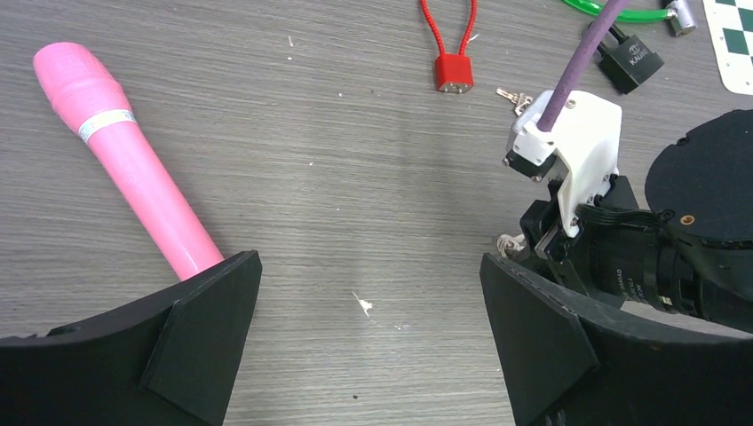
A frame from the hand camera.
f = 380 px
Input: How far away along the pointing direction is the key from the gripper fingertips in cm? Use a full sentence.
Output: Along the gripper's pointing direction, the key lies ahead of the fingertips by 26.4 centimetres.
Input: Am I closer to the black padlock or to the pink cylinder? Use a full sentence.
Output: Between the black padlock and the pink cylinder, my fingertips are closest to the pink cylinder.
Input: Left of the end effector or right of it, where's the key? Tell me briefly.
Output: Measured against the claw, the key lies right.
